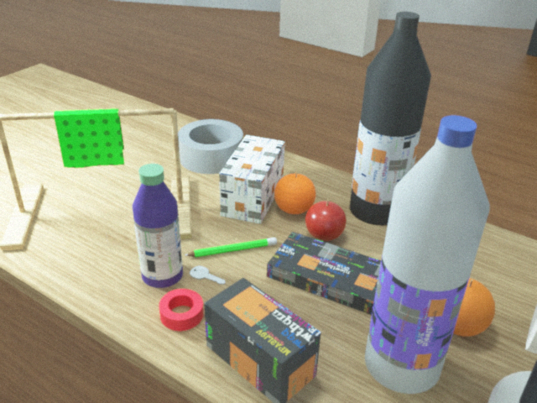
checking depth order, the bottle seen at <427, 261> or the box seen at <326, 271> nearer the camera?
The bottle
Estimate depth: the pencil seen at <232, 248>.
82.5 cm
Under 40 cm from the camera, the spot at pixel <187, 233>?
No
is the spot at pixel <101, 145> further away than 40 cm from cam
Yes
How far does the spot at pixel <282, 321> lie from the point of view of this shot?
62.4 cm
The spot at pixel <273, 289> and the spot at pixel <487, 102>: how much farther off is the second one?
224.6 cm
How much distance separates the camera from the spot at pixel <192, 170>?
100.7 cm
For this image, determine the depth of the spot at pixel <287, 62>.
340.6 cm
